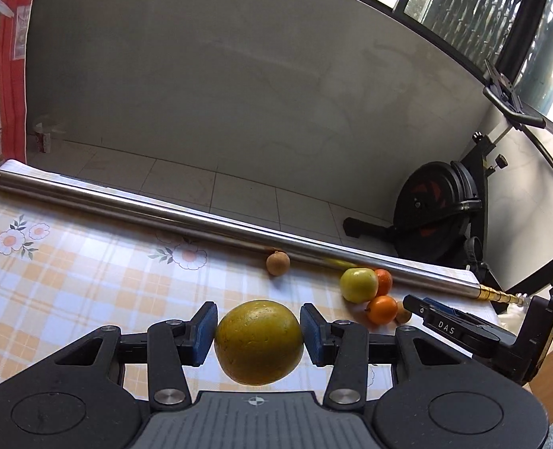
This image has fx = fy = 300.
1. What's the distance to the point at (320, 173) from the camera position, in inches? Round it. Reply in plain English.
From the lens, the point at (320, 173) is about 56 inches away.
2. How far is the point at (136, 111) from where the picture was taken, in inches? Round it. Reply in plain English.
The z-distance from the camera to the point at (136, 111) is 45 inches.
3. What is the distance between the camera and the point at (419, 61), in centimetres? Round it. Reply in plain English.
The estimated depth of the point at (419, 61) from the camera is 107 centimetres.
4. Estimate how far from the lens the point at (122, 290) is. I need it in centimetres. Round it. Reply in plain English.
The point at (122, 290) sits 25 centimetres from the camera.
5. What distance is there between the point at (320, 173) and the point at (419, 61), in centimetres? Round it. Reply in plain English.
The distance from the point at (320, 173) to the point at (419, 61) is 74 centimetres.
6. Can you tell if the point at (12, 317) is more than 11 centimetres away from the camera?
Yep.
